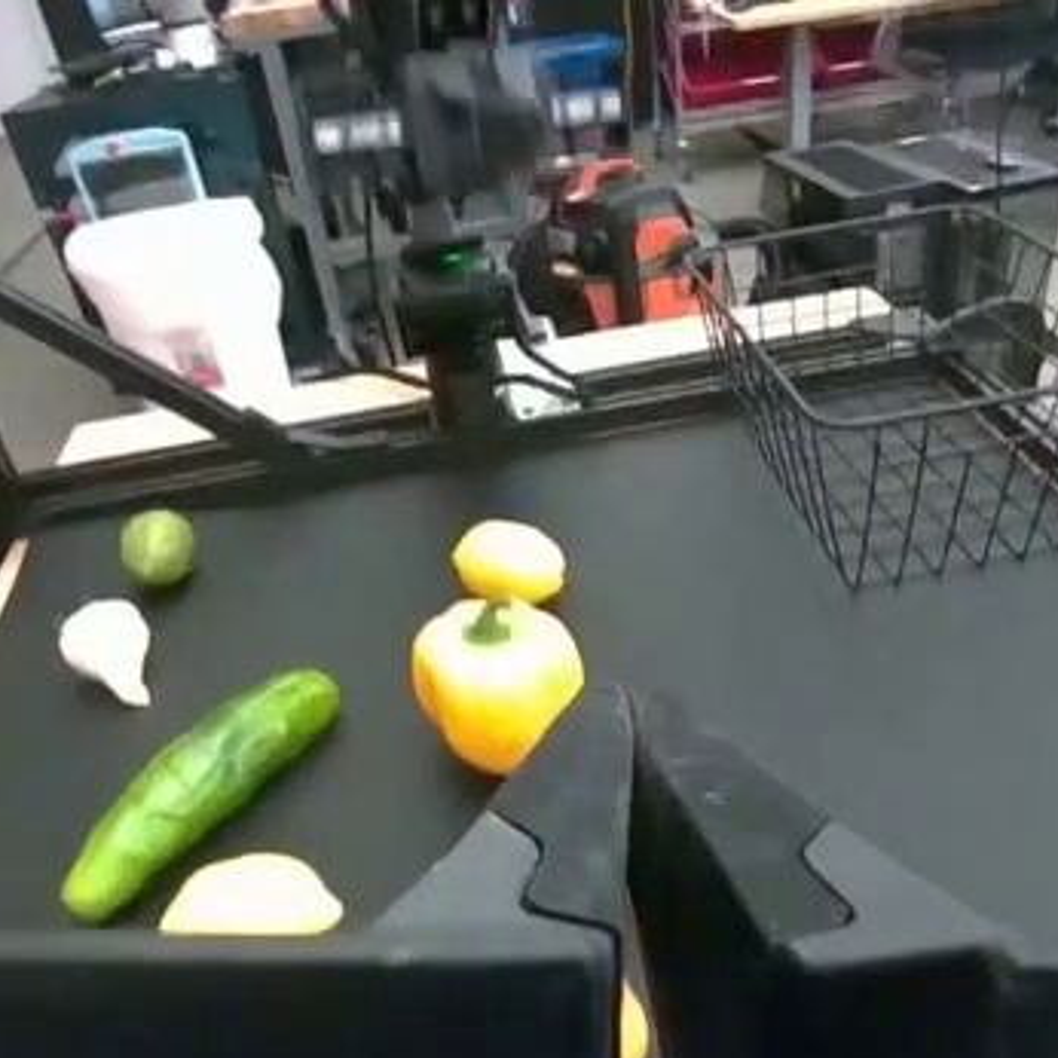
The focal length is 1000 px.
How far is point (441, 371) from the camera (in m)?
0.725
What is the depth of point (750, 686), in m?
0.517
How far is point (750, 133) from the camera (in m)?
3.866
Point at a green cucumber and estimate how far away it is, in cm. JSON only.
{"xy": [218, 762], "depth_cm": 47.3}
